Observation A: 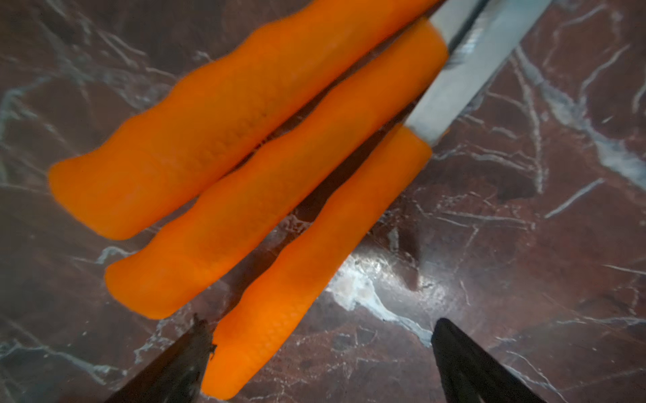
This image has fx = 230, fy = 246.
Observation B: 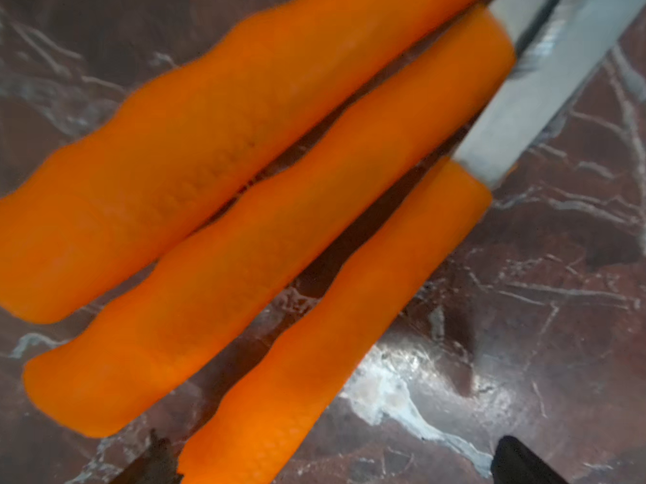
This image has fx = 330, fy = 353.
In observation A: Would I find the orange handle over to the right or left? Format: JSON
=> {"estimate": "left"}
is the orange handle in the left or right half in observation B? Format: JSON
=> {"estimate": "left"}
